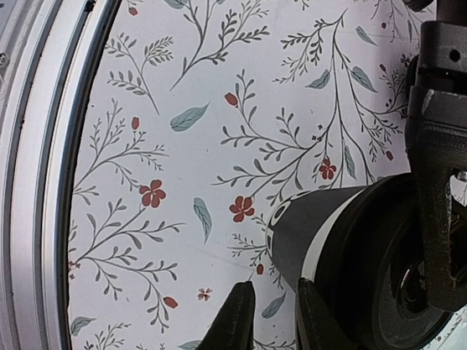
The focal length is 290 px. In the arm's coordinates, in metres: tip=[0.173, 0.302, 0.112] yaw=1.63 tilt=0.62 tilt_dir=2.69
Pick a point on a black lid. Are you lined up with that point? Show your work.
Black lid: pixel (394, 275)
Spot straight below the gripper: (223, 235)
Offset right in the image ≈ 0.037 m
Offset up in the image ≈ 0.006 m (measured parallel to the ground, though from here the point appears below the landing spot)
Image right, in the arm's axes = (cos(yaw), sin(yaw)) = (cos(1.63), sin(1.63)) = (-0.059, 0.998)
Image up, in the arm's axes = (-sin(yaw), cos(yaw)) = (-0.998, -0.059)
Move = offset right × image right + offset up × image up = 0.037 × (-0.059, 0.998) + 0.006 × (-0.998, -0.059) = (-0.008, 0.037) m
Goal = tip + move = (0.173, 0.302) + (-0.008, 0.037) = (0.165, 0.339) m
Distance to move = √((-0.008)² + 0.037²) = 0.038 m
Lined up (within 0.02 m)? 0.038 ≥ 0.02, so no
